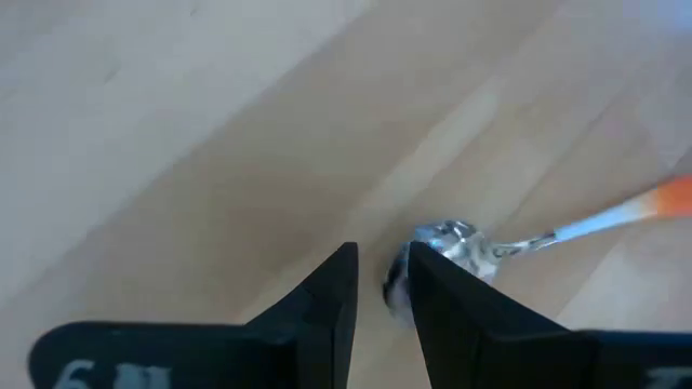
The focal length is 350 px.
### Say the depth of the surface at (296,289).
~0.072 m

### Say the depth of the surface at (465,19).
~0.122 m

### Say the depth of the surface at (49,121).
~0.088 m

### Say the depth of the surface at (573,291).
~0.138 m

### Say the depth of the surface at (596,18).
~0.140 m

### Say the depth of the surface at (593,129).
~0.140 m

